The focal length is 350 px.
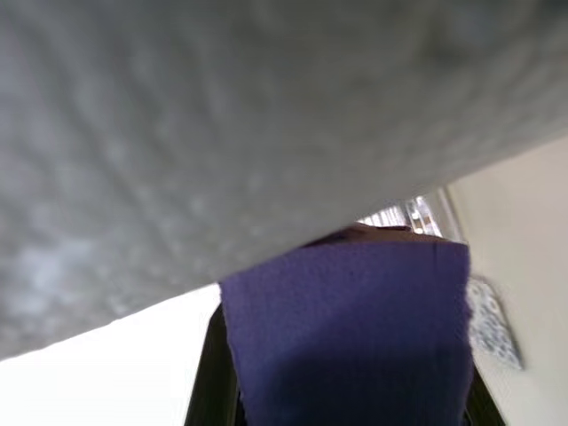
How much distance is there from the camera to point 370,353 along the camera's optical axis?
2.36 inches

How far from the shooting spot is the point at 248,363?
0.062m

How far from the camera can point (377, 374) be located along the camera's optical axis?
0.061m

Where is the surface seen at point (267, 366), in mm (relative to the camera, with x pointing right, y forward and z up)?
(-3, 62, -27)

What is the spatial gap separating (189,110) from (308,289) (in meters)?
0.033

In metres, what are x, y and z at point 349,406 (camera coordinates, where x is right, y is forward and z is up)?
(0.012, 0.061, -0.034)

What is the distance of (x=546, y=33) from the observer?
0.040 m

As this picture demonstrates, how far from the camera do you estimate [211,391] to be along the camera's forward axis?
0.062 m

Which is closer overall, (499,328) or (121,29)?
(121,29)

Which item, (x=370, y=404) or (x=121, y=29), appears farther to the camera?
(x=370, y=404)

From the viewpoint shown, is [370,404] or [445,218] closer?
[370,404]

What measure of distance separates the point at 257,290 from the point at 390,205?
0.084 ft

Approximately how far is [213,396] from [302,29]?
59mm

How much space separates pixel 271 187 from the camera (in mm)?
47

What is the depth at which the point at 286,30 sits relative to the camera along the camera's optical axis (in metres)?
0.035

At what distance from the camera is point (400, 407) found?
0.062 metres

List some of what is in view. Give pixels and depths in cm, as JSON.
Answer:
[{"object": "purple disc", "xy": [345, 337], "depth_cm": 5.9}]

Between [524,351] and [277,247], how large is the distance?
384 mm
